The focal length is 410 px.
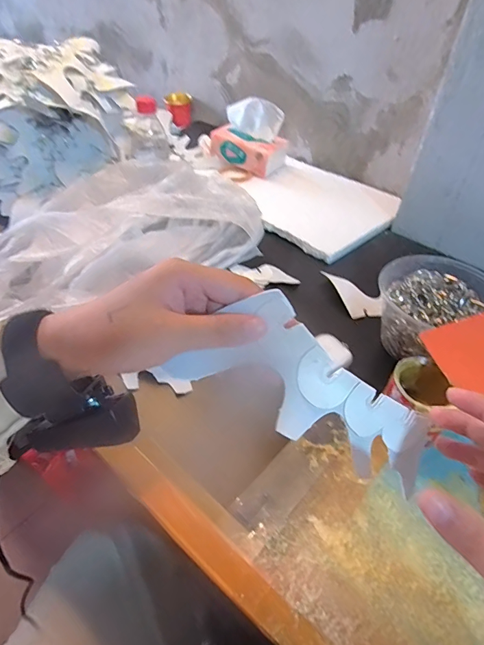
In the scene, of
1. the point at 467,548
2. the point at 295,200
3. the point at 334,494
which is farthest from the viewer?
the point at 295,200

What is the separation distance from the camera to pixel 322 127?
85.1 cm

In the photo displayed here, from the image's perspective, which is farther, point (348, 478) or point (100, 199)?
point (100, 199)

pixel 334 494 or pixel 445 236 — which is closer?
pixel 334 494

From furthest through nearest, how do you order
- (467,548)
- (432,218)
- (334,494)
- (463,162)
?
1. (432,218)
2. (463,162)
3. (334,494)
4. (467,548)

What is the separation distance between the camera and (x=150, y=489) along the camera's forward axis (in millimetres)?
365

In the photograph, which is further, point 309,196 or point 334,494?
point 309,196

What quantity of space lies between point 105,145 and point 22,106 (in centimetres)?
14.5

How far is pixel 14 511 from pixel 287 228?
0.992 m

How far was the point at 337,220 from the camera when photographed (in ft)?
2.332

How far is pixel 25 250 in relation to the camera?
0.550m

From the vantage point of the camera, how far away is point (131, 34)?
1065mm

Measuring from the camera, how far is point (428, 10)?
636 mm

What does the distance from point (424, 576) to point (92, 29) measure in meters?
1.450

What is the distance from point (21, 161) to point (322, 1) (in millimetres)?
603

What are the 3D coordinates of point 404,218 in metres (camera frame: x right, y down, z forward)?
(0.286, -0.183, 0.719)

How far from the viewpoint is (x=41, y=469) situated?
1071mm

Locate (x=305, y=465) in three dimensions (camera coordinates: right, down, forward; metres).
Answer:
(0.062, 0.140, 0.398)

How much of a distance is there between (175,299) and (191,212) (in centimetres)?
39.3

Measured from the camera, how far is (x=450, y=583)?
0.330m

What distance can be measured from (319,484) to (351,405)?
0.175m

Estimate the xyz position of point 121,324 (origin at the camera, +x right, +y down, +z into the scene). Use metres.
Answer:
(-0.067, 0.001, 0.227)

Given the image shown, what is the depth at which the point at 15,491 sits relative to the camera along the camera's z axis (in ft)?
3.466
